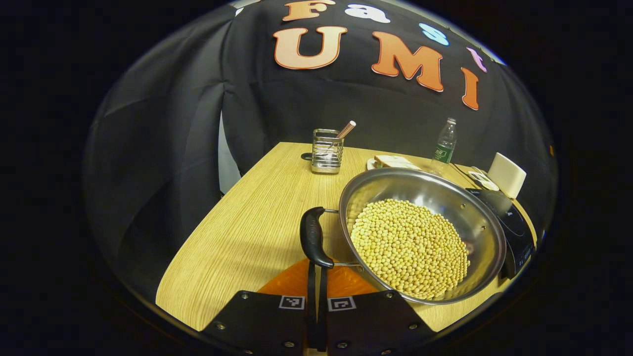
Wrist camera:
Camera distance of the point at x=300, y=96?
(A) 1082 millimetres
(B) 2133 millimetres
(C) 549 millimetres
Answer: (C)
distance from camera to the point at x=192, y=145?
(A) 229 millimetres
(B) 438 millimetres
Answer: (B)
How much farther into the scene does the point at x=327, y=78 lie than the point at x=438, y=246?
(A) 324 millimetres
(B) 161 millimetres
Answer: (A)
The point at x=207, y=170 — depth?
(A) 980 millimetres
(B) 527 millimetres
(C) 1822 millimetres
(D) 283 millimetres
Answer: (B)
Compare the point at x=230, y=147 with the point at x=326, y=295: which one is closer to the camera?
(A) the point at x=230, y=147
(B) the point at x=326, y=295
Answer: (B)
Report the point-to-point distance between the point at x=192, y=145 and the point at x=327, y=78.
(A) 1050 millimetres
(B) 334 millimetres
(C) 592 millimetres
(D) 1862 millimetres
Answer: (C)
